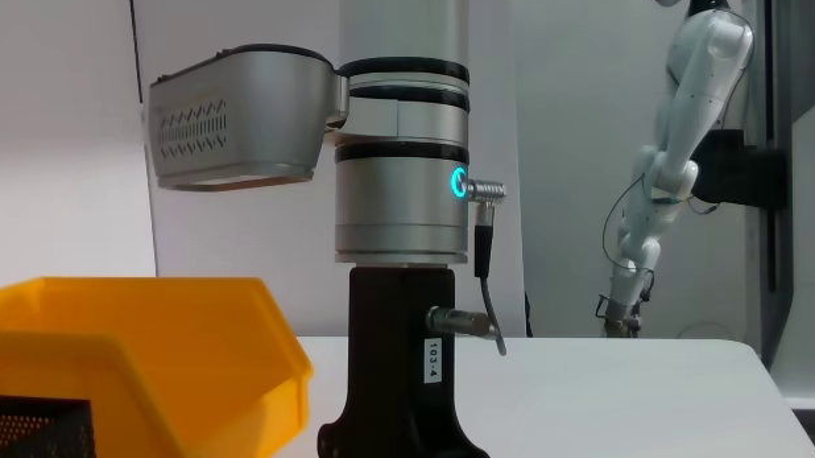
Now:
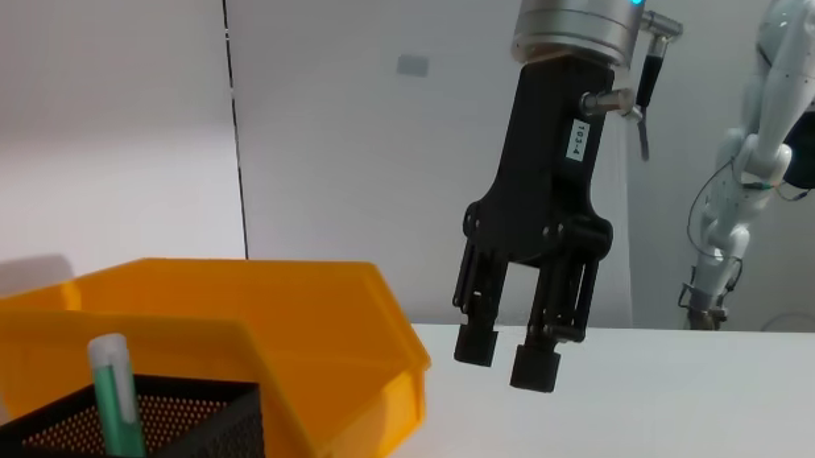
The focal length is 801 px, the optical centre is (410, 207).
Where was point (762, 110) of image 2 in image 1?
[670, 128]
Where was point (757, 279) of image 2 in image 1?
[672, 289]
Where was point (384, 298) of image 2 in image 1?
[270, 312]
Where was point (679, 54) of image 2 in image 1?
[598, 74]
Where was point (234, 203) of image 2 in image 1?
[142, 221]
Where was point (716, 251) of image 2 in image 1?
[630, 263]
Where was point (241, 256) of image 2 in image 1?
[151, 273]
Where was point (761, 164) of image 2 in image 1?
[669, 180]
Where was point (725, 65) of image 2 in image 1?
[641, 84]
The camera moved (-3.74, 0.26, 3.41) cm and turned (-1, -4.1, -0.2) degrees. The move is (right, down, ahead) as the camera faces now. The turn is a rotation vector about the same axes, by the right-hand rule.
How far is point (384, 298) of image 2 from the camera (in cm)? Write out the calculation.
In image 1: (270, 312)
Lens distortion: small
Corrected for the turn = (270, 312) rotated by (1, 4.1, 0.2) degrees = (328, 296)
Parallax in x = 328 - 384 = -56 px
Pixels from centre = 328 - 410 = -82 px
Depth = (focal length × move right - pixels from centre × move ahead) / parallax = (801 × (-3.74) - (-82) × 3.41) / (-56) = (-2995.74 - (-279.62)) / (-56) = -2716.12 / (-56) = 48.5 cm
